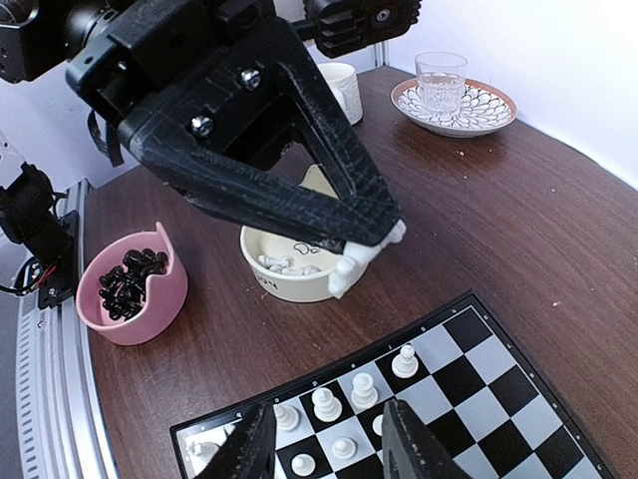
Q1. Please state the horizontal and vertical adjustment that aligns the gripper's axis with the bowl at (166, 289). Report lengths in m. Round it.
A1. 0.15 m to the left / 0.08 m down

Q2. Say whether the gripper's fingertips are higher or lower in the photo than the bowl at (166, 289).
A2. lower

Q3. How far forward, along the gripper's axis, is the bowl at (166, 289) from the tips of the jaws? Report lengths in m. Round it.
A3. 0.19 m

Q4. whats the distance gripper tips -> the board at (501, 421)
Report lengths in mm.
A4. 178 mm

